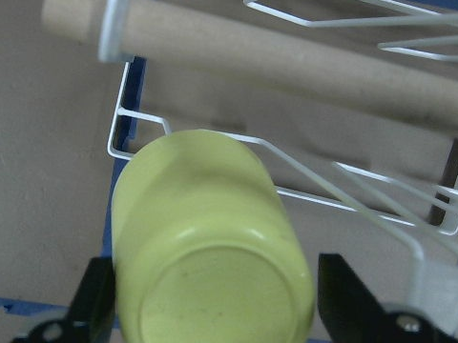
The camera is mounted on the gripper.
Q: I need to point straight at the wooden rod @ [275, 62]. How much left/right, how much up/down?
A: right 1.0 centimeters, up 7.6 centimeters
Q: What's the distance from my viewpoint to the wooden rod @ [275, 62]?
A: around 10.0 centimeters
